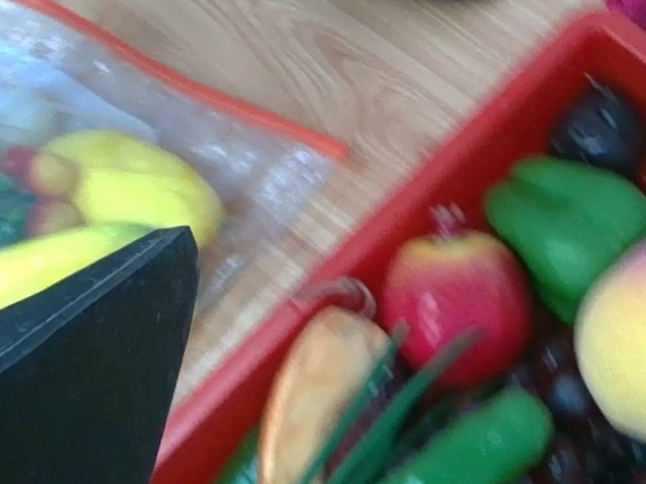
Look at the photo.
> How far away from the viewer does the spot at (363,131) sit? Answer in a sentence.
As far as I can tell, the spot at (363,131) is 50.8 centimeters from the camera.
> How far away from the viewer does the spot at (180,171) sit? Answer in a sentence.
As far as I can tell, the spot at (180,171) is 48.3 centimeters from the camera.
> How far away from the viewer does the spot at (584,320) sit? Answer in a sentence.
As far as I can tell, the spot at (584,320) is 35.9 centimeters from the camera.
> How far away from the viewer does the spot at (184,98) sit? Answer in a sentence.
As far as I can tell, the spot at (184,98) is 54.4 centimeters from the camera.
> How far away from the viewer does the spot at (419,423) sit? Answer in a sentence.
As far as I can tell, the spot at (419,423) is 39.9 centimeters from the camera.
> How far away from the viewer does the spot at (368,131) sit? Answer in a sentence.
As far as I can tell, the spot at (368,131) is 50.8 centimeters from the camera.
